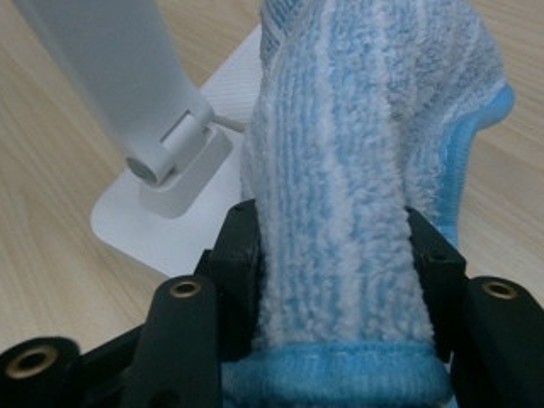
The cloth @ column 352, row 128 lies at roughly 8.0 centimetres from the camera.
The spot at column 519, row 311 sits 6.0 centimetres from the camera.
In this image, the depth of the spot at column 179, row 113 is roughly 14.0 centimetres.
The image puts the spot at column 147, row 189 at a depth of 15.0 centimetres.
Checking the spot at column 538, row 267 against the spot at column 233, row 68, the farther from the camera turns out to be the spot at column 233, row 68.
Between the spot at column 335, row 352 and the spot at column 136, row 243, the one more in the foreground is the spot at column 335, row 352.
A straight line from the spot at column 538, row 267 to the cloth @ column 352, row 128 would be 11.9 centimetres long.
